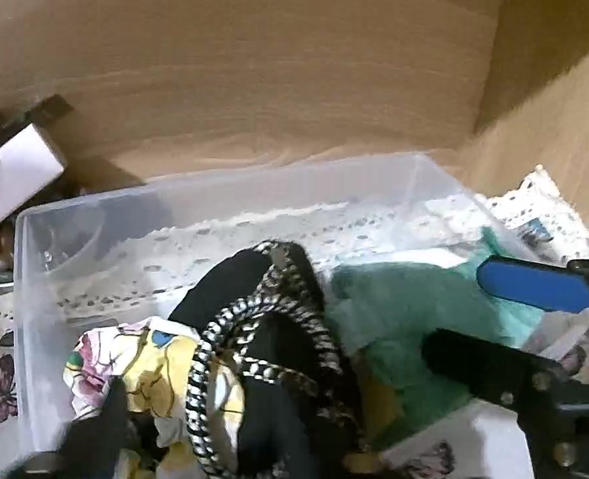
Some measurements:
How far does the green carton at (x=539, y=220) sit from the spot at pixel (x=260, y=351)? Not in the image
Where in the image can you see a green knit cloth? (x=389, y=319)
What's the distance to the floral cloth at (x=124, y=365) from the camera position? 4.7 in
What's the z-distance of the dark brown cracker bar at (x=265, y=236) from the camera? No dark brown cracker bar in this image
